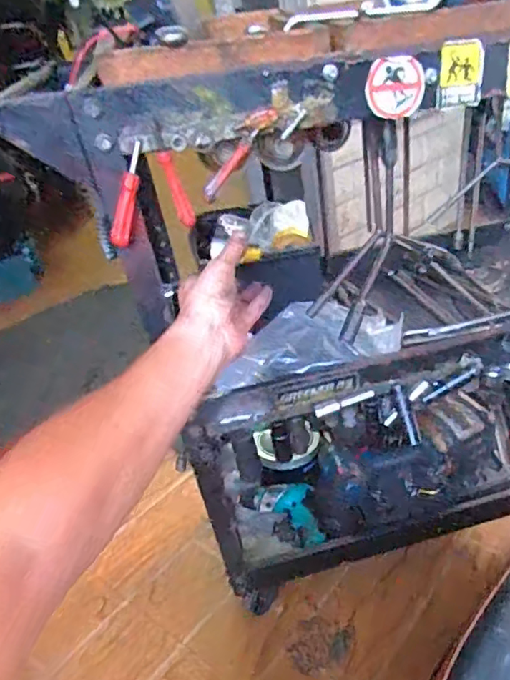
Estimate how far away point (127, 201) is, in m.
0.483
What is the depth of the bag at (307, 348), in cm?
71.2
